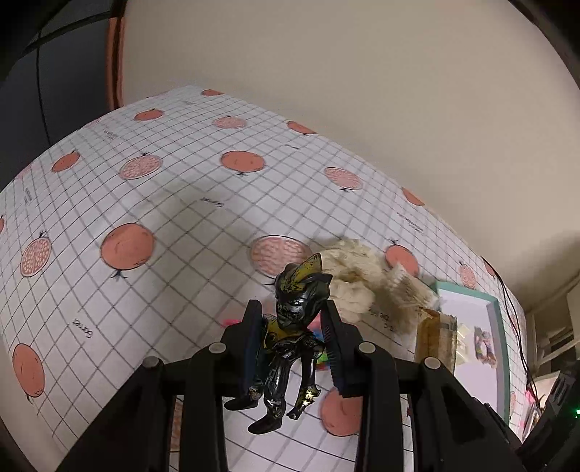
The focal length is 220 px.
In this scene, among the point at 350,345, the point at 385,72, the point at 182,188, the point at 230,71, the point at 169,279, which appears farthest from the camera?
the point at 230,71

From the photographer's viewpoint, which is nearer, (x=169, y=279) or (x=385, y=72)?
(x=169, y=279)

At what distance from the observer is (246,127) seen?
1.310 ft

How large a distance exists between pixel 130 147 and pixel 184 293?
295 mm

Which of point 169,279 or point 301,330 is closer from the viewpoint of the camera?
point 301,330

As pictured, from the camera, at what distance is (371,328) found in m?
0.229

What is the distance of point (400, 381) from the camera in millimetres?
63

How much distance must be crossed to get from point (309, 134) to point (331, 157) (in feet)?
0.285

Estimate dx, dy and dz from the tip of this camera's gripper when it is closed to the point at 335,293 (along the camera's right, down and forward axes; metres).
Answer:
(0.042, 0.005, 0.066)

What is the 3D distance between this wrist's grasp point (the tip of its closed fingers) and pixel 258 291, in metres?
0.093

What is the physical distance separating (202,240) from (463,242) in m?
0.527

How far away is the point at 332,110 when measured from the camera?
448mm

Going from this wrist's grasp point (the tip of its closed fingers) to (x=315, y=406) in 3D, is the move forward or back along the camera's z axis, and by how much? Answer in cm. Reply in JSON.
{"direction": "forward", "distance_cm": 3.7}

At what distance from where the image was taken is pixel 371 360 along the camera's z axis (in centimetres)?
6.9

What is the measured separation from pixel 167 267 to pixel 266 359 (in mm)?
155

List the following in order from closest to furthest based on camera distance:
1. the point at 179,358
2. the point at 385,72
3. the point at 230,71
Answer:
1. the point at 179,358
2. the point at 385,72
3. the point at 230,71

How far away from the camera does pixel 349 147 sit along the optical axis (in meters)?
0.480

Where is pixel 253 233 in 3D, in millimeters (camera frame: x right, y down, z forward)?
(-42, -19, 257)

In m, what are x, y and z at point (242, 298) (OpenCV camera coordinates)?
(-0.045, 0.048, 0.210)

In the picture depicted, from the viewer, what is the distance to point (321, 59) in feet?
1.248

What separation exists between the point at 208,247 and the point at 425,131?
1.597ft

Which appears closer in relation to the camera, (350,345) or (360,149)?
(350,345)

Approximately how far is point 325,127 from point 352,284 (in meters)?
0.425

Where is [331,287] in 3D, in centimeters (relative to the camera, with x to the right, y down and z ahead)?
(3.9, 3.5, 20.1)

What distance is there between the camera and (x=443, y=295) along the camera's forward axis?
28.0 centimetres

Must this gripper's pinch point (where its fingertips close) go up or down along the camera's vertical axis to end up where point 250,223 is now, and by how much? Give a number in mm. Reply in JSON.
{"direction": "up", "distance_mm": 65}

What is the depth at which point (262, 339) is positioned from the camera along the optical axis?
0.344ft
